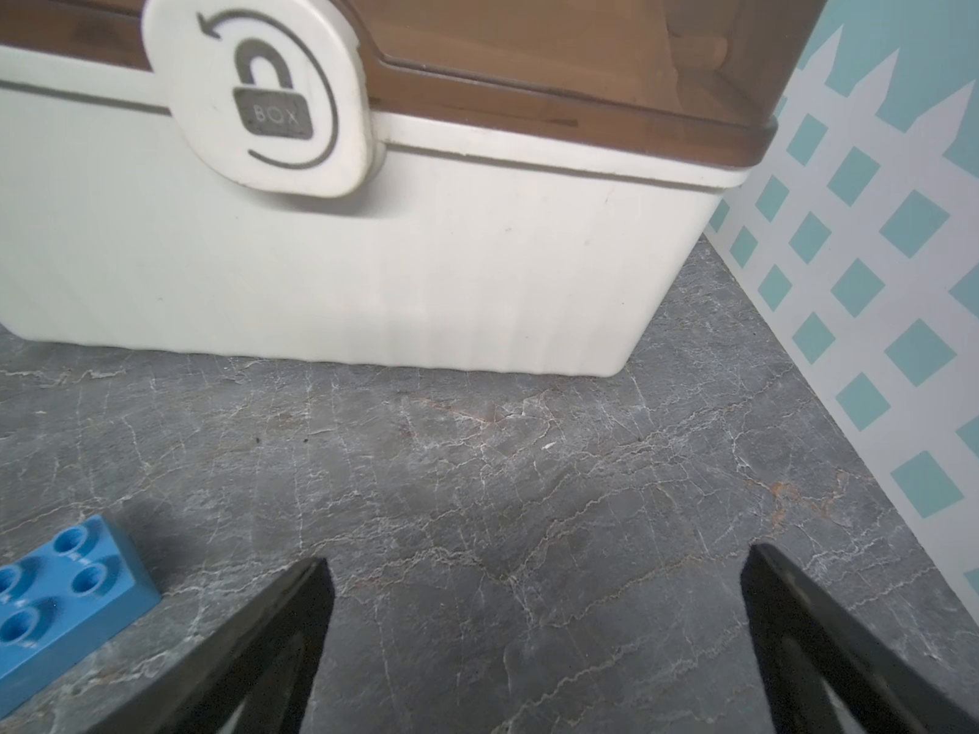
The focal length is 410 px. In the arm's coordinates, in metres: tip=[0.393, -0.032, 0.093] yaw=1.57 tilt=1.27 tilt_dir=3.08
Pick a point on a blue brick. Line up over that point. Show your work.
Blue brick: at (49, 605)
Going straight down, the gripper lands at: (492, 671)
Gap right in the picture ≈ -0.141 m
Gap up in the picture ≈ 0.007 m
Picture right, in the arm's axes = (cos(yaw), sin(yaw)) = (cos(1.57), sin(1.57)) = (0.001, 1.000)
Picture up, in the arm's axes = (-sin(yaw), cos(yaw)) = (-1.000, 0.001)
Move = gap right · picture right + gap up · picture up = -0.141 · (0.001, 1.000) + 0.007 · (-1.000, 0.001) = (-0.007, -0.141) m
Target = tip + move = (0.393, -0.032) + (-0.007, -0.141) = (0.386, -0.173) m
Length of the move = √((-0.007)² + (-0.141)²) = 0.141 m
Lined up already (within 0.02 m)? 0.141 ≥ 0.02, so no
